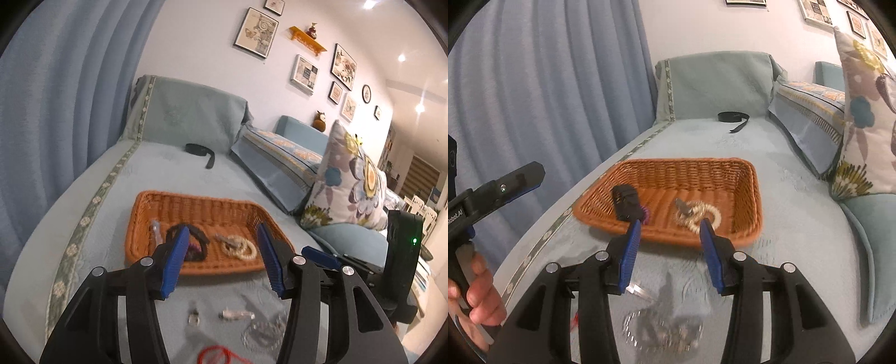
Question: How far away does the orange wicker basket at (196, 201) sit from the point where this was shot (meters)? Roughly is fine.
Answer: 0.37

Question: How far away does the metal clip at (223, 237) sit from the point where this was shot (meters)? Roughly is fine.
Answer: 0.33

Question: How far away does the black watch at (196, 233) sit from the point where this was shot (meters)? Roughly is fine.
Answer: 0.24

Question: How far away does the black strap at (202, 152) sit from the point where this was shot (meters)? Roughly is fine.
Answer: 1.01

